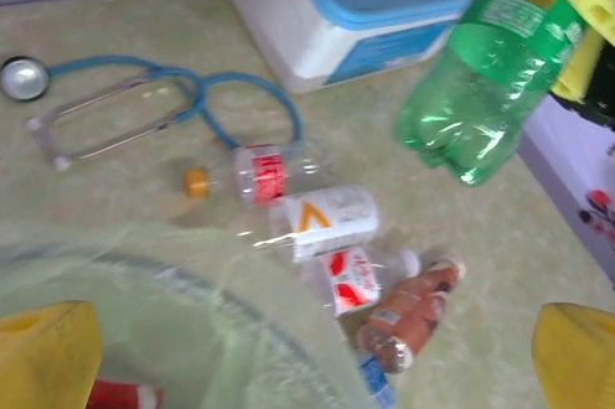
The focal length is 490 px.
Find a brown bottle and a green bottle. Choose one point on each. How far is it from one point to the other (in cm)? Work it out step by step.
Brown bottle: pixel (399, 326), depth ≈ 45.9 cm
Green bottle: pixel (506, 51), depth ≈ 23.7 cm
Difference across the image ≈ 21.8 cm
Depth difference = 45.9 − 23.7 = 22.2 cm
Distance = √(difference across the image² + depth difference²) = √(21.8² + 22.2²) = 31.1 cm
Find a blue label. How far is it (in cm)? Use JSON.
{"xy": [391, 400], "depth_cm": 42.3}
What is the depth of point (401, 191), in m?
0.620
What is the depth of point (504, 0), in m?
0.243
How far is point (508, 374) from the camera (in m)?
0.550
